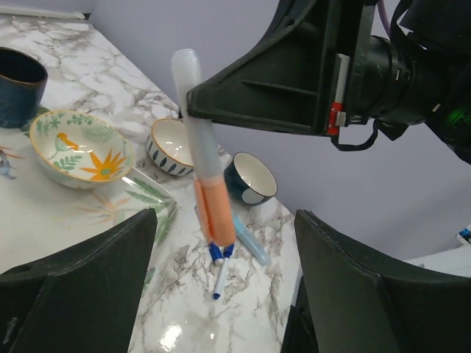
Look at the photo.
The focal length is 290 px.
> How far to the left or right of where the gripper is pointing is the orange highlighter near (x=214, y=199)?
Left: 0.7 centimeters
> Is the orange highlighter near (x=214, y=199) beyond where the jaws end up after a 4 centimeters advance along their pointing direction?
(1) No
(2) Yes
(1) No
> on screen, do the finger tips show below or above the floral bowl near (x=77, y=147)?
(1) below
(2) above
(1) below
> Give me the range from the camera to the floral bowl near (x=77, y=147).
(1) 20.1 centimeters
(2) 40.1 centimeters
(2) 40.1 centimeters
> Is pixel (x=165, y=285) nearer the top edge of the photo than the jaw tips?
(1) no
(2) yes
(1) no
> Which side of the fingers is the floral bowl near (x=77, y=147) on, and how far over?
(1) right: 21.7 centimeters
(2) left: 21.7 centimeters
(2) left: 21.7 centimeters
